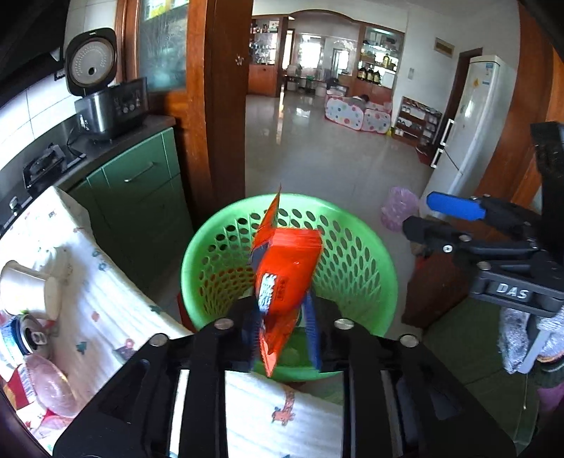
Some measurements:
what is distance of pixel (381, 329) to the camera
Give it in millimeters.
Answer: Pixel (381, 329) sits about 198 mm away.
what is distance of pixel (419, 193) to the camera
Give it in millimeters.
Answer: Pixel (419, 193) sits about 1915 mm away.
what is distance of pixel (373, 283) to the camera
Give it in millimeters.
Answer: Pixel (373, 283) sits about 279 mm away.
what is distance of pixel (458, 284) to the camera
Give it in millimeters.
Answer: Pixel (458, 284) sits about 636 mm away.
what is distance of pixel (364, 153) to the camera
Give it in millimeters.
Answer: Pixel (364, 153) sits about 2408 mm away.
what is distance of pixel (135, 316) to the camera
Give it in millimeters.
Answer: Pixel (135, 316) sits about 164 mm away.
